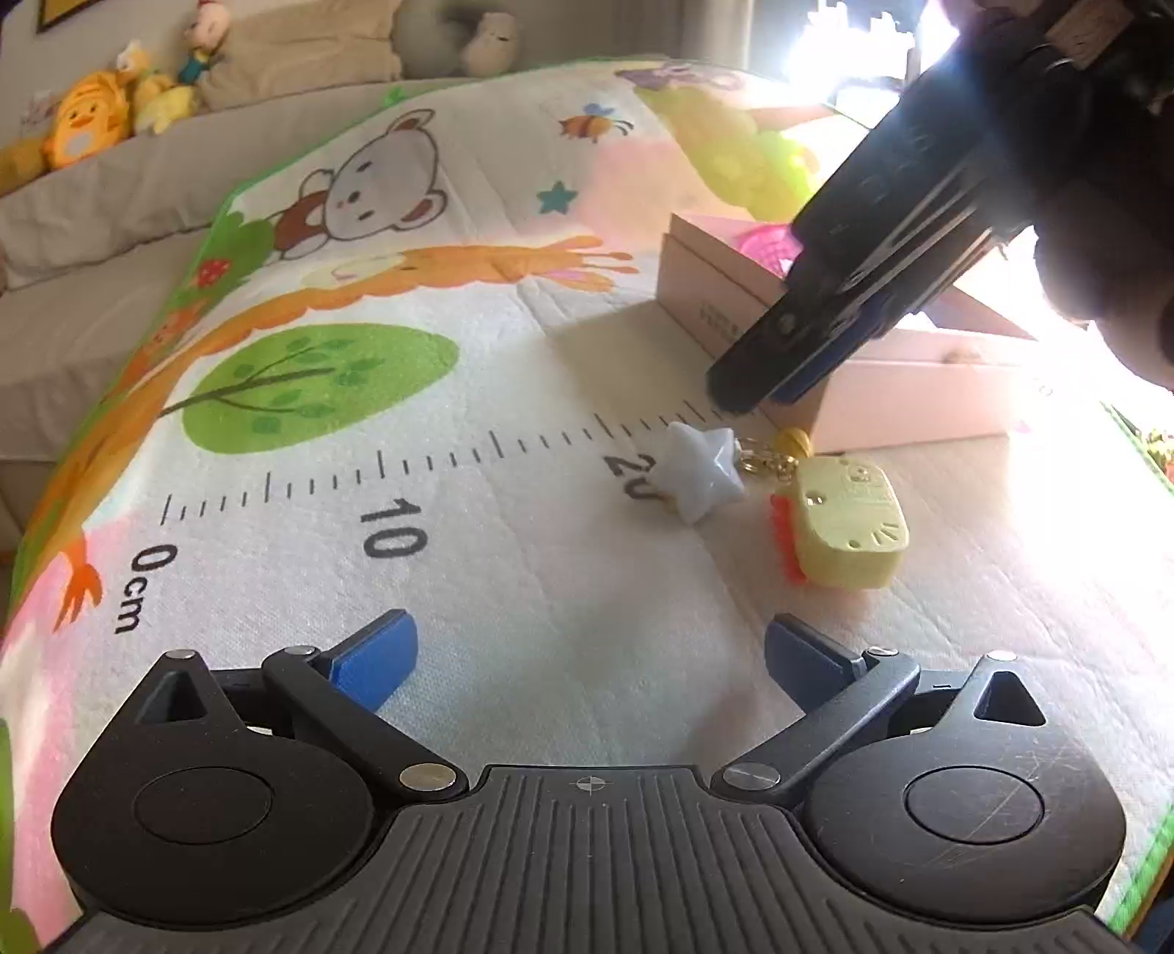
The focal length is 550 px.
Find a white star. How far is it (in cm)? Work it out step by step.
Position in the image: (699, 471)
Endpoints: (670, 423), (719, 506)
Span in pixels = √((719 − 670)² + (506 − 423)²) = 96 px
True span ≈ 3.7 cm
Distance = focal length × true span ÷ span in pixels = 550 × 3.7 ÷ 96 = 21.2 cm
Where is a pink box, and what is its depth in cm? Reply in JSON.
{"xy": [902, 395], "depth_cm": 23.7}
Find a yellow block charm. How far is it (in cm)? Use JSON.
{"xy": [844, 533], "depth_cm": 16.6}
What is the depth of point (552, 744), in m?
0.134
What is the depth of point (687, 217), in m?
0.349
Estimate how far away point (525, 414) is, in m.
0.256
